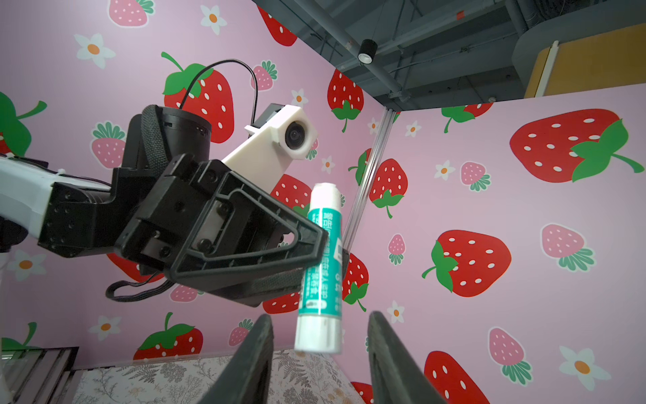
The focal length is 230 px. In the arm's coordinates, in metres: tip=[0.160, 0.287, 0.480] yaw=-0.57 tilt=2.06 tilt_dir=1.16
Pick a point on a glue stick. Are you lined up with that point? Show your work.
Glue stick: at (319, 305)
Where the gripper would land if lowered vertically: (320, 328)
Error right in the image ≈ -0.002 m
Error up in the image ≈ 0.000 m
Image right, in the arm's axes = (cos(yaw), sin(yaw)) = (cos(-0.57), sin(-0.57)) = (0.842, -0.540)
Image up, in the arm's axes = (-sin(yaw), cos(yaw)) = (0.540, 0.842)
Move = error right · image right + error up · image up = -0.002 · (0.842, -0.540) + 0.000 · (0.540, 0.842) = (-0.002, 0.001) m
Goal = tip + move = (0.160, 0.287) + (-0.002, 0.001) = (0.158, 0.288) m
Distance to move = √((-0.002)² + 0.001²) = 0.002 m
Lined up (within 0.02 m)? 0.002 < 0.02, so yes
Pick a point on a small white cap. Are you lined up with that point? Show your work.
Small white cap: at (319, 335)
Where the gripper would land if lowered vertically: (320, 328)
Error right in the image ≈ 0.000 m
Error up in the image ≈ -0.005 m
Image right, in the arm's axes = (cos(yaw), sin(yaw)) = (cos(-0.57), sin(-0.57)) = (0.842, -0.540)
Image up, in the arm's axes = (-sin(yaw), cos(yaw)) = (0.540, 0.842)
Move = error right · image right + error up · image up = 0.000 · (0.842, -0.540) + (-0.005) · (0.540, 0.842) = (-0.003, -0.004) m
Goal = tip + move = (0.160, 0.287) + (-0.003, -0.004) = (0.157, 0.283) m
Distance to move = √((-0.003)² + (-0.004)²) = 0.005 m
Lined up (within 0.02 m)? 0.005 < 0.02, so yes
